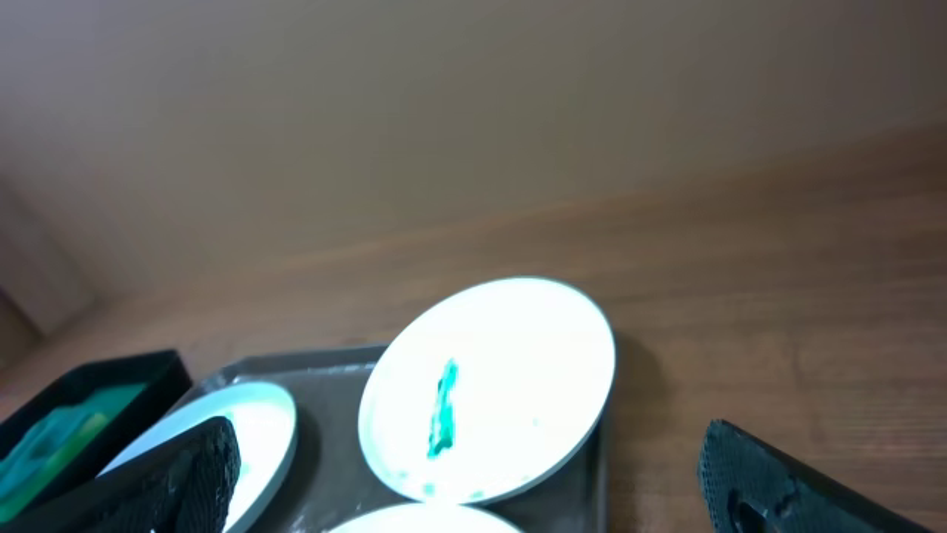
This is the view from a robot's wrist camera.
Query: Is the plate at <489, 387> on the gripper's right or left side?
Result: right
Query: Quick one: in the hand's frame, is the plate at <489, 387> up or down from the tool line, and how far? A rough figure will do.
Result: 0.15 meters down
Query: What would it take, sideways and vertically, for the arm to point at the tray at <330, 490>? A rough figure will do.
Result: 0.09 meters left / 0.20 meters down
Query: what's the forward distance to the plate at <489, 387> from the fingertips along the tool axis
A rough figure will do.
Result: 0.21 meters
